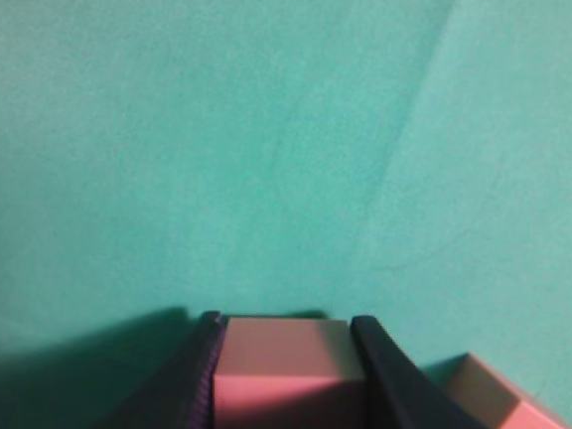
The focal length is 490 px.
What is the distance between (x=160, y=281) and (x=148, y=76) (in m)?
0.06

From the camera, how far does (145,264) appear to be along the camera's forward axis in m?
0.14

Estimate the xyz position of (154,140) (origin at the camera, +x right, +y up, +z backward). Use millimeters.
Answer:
(-36, 20, -133)

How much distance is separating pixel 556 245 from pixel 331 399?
0.08 metres

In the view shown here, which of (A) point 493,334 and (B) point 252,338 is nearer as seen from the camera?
(B) point 252,338

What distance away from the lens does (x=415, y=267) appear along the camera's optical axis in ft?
0.44

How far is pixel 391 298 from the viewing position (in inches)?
5.34

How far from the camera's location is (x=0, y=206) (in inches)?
5.28

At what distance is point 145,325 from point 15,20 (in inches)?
3.52

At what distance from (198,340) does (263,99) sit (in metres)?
0.07

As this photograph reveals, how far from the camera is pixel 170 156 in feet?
0.44

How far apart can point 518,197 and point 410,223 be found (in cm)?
3.0

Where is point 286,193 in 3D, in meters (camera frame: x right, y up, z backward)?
(0.000, 0.006, -0.134)

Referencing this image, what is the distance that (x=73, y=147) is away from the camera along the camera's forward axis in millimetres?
133

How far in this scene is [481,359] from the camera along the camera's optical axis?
0.14 m

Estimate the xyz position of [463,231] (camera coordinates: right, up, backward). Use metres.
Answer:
(0.049, -0.005, -0.134)

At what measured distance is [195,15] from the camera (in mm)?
131

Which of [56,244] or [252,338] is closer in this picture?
[252,338]

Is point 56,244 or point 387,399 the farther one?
point 56,244

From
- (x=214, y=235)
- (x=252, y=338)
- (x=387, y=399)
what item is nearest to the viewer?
(x=387, y=399)

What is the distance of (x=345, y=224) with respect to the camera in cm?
13.4

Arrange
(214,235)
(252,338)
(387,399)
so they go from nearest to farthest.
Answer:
(387,399) < (252,338) < (214,235)

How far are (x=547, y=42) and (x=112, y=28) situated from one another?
0.384 feet
